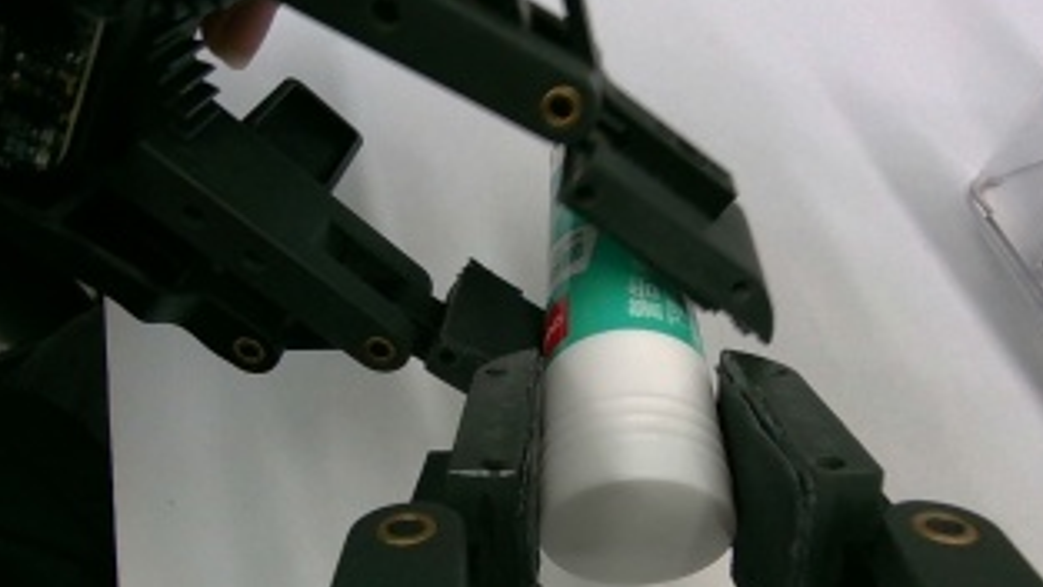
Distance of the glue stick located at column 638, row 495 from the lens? 75 millimetres
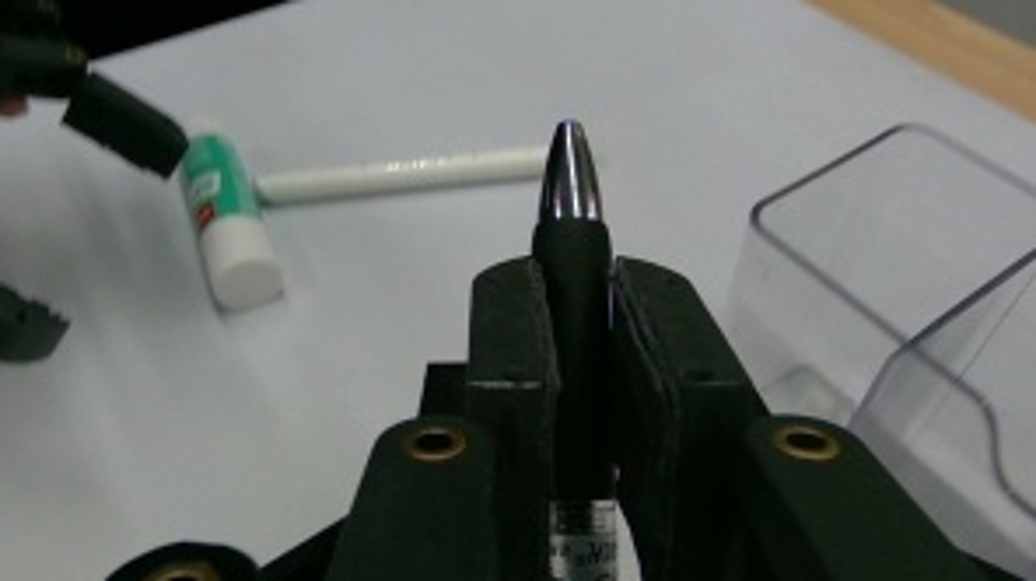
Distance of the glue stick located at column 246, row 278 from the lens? 278 millimetres
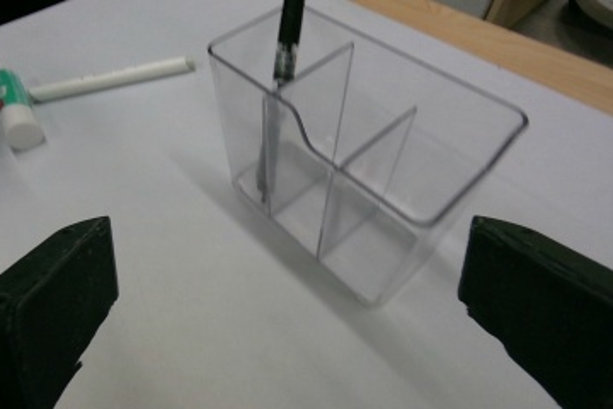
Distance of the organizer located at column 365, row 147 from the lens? 163 millimetres
